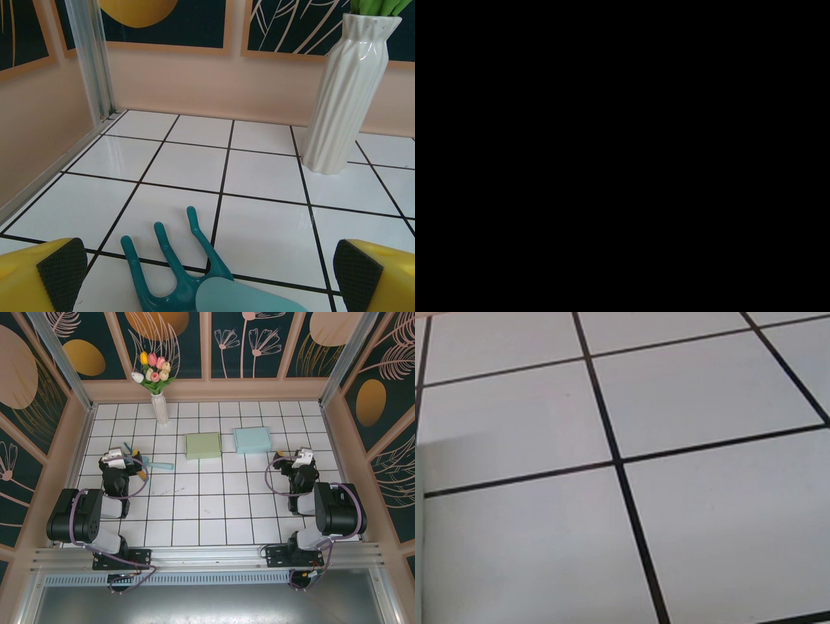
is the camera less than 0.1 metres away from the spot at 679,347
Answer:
No.
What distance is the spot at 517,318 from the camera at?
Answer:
Roughly 0.416 metres.
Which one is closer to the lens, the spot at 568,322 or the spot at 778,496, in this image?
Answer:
The spot at 778,496 is closer.
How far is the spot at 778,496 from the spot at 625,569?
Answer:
Around 0.073 metres, point to point.
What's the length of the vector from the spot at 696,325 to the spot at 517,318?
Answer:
roughly 0.120 metres
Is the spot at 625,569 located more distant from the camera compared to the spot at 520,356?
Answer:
No.
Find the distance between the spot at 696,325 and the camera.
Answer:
Somewhere near 0.388 metres.
